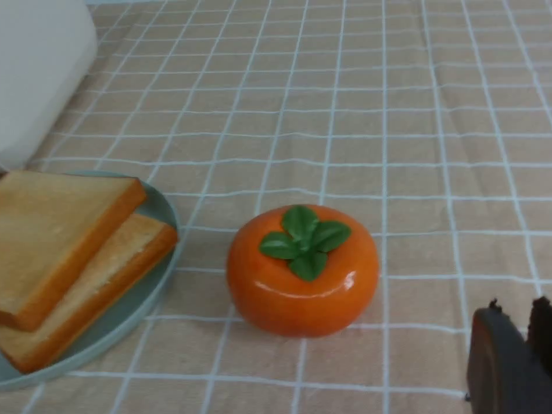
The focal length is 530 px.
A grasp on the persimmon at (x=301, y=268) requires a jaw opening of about 8.5 cm.
